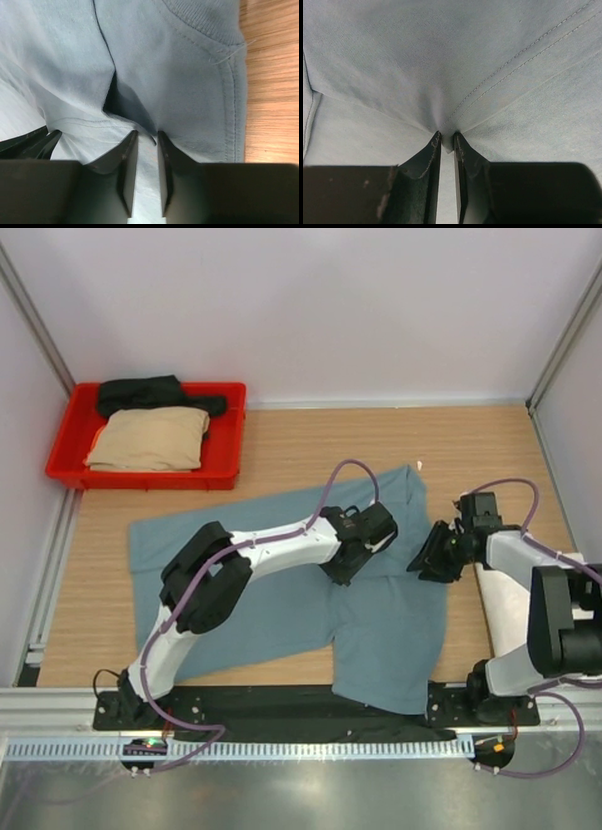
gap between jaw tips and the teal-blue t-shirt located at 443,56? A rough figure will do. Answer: 6 centimetres.
